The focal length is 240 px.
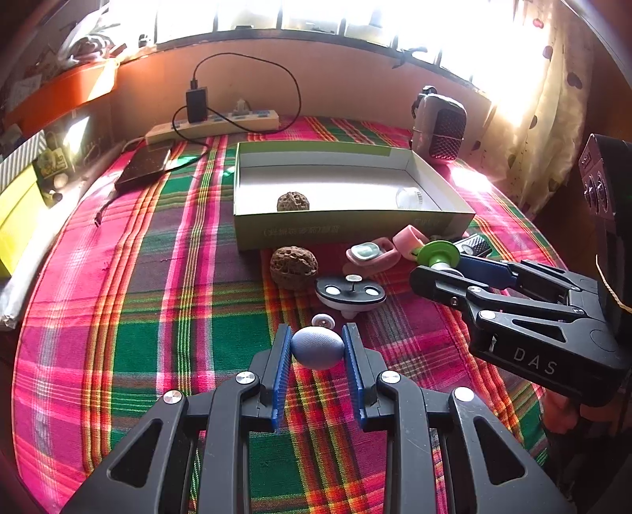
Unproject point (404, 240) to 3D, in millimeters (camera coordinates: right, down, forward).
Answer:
(67, -21, 174)

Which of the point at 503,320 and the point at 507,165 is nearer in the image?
the point at 503,320

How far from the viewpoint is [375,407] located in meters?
0.068

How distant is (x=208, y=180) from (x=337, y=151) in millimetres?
164

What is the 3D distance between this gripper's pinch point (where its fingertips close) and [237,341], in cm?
5.0

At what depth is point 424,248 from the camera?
0.528 ft

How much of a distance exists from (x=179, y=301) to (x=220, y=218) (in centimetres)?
9.3

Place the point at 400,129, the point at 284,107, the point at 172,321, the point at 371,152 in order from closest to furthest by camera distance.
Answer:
the point at 172,321 → the point at 371,152 → the point at 284,107 → the point at 400,129

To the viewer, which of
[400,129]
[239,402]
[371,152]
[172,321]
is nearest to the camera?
[239,402]

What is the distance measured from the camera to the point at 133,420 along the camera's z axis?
0.299 ft

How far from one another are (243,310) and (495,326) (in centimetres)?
14.2

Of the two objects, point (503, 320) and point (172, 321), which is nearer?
point (503, 320)

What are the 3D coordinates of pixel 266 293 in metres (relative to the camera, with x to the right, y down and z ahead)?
(-0.034, 0.017, 0.164)

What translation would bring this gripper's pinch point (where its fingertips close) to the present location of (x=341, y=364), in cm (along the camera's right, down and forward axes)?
(1.6, 2.3, 0.7)

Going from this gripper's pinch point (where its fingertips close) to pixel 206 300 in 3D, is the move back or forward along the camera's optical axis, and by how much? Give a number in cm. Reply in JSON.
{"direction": "forward", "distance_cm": 2.3}

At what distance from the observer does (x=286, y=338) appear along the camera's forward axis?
0.349 feet

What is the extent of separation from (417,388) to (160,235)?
22.2 cm

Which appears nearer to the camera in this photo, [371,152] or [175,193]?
[175,193]

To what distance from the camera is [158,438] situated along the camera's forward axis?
0.045 metres

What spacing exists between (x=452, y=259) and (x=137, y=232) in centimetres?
27.6

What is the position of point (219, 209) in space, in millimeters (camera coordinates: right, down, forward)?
(-94, -58, 219)

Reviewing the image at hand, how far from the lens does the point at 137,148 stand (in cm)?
33.2

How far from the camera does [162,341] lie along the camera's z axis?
0.129 metres

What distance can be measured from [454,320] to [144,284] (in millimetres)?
244

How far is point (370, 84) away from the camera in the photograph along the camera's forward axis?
0.452 meters

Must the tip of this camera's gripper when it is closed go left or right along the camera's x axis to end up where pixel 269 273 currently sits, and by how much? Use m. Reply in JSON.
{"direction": "left", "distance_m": 0.034}

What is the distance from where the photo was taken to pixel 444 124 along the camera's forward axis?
316mm
